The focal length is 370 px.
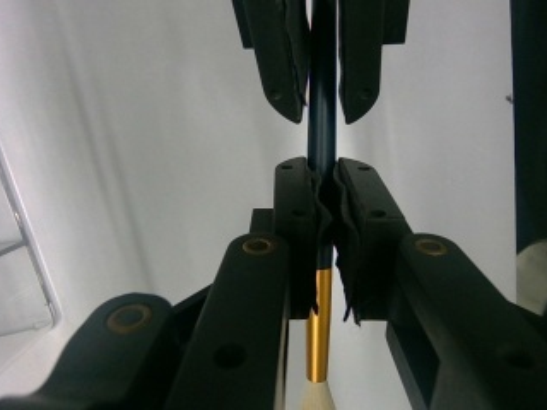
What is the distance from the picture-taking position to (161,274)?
17.3 cm

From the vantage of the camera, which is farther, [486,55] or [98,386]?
[486,55]

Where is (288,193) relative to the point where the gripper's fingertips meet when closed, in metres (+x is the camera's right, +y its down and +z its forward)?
(-0.008, 0.002, -0.035)

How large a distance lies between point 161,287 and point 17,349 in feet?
0.26

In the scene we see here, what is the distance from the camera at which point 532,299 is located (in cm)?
25.2

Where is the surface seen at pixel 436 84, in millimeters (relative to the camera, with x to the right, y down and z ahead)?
(68, -50, 149)

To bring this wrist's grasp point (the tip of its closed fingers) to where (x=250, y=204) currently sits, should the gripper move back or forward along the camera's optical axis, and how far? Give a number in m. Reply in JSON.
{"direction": "forward", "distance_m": 0.057}

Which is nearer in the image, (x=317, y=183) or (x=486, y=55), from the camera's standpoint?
(x=317, y=183)

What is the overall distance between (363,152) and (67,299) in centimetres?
15.1

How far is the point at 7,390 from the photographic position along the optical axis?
189 millimetres

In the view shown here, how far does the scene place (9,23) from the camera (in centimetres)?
15.2

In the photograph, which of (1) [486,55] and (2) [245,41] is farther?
(1) [486,55]

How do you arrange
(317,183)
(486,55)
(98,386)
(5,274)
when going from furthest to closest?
1. (5,274)
2. (486,55)
3. (317,183)
4. (98,386)

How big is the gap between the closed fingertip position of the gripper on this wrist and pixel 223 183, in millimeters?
64

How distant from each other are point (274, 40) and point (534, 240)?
231 millimetres

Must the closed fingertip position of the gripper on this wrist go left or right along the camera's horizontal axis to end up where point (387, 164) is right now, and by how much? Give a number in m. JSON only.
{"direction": "right", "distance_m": 0.038}

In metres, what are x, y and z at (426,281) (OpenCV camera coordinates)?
(0.021, 0.011, 0.050)

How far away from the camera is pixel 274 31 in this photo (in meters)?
0.08

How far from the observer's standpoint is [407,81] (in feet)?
0.49

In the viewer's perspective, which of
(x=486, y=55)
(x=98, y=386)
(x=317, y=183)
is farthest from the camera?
(x=486, y=55)

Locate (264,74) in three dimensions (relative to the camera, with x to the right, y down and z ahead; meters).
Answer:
(-0.002, -0.032, 0.090)

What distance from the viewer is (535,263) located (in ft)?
0.79

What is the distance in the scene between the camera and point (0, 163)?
0.16 m

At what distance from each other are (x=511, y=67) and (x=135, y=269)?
0.18 m

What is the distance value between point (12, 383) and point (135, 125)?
14.3 cm

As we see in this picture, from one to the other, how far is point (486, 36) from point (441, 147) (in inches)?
1.86

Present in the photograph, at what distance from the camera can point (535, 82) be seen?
0.664 ft
